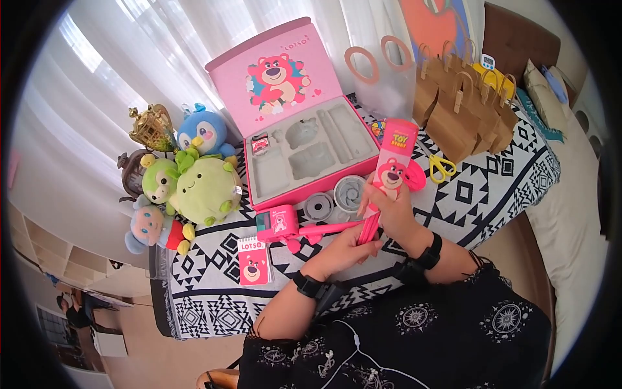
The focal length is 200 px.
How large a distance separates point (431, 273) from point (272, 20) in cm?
65.6

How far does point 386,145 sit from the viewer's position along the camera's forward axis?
251 millimetres

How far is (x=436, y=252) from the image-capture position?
0.921 feet

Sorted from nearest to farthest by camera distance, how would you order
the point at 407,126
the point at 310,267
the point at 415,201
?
the point at 407,126
the point at 310,267
the point at 415,201

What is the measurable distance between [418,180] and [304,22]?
1.619 feet

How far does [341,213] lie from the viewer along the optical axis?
43.8 cm

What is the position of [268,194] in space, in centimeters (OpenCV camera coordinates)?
(-10.2, 0.7, 46.0)

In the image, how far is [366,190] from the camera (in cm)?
29.1

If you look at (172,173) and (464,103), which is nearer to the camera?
(464,103)

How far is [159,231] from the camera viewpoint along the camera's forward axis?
0.469 metres

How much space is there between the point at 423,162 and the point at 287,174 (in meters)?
0.334

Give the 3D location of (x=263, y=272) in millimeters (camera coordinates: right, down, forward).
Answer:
(-112, 189, 427)

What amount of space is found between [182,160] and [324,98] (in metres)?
0.433

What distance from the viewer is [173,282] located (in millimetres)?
495

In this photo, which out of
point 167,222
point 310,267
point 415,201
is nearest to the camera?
point 310,267

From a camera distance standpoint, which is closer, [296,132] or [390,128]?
[390,128]

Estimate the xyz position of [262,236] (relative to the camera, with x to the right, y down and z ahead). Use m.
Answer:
(-0.109, 0.103, 0.428)

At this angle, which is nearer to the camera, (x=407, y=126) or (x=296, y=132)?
(x=407, y=126)

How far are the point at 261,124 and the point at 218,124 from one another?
0.128m

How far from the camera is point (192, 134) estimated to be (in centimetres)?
46.5

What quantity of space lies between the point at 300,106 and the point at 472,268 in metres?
0.569

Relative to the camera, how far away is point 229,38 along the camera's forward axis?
1.194ft

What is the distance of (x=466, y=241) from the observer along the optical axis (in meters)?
0.332
